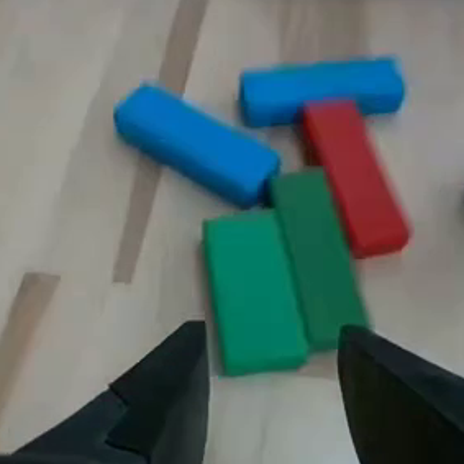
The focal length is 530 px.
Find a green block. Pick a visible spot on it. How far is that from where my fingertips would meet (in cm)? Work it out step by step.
Where the fingertips would meet: pixel (283, 343), depth ≈ 10.9 cm
Green block: pixel (248, 269), depth ≈ 19.8 cm
Forward = object depth − fingertip depth = 19.8 − 10.9 = 8.9 cm
Right of the fingertips ≈ -0.4 cm
Down from the fingertips ≈ -1.2 cm
Straight-line distance = √(forward² + right² + down²) = √(8.9² + (-0.4)² + (-1.2)²) = 9.0 cm
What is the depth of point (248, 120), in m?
0.246
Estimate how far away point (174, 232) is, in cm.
22.2
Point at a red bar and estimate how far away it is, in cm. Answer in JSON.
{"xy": [376, 227], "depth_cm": 20.7}
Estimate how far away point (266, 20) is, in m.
0.290
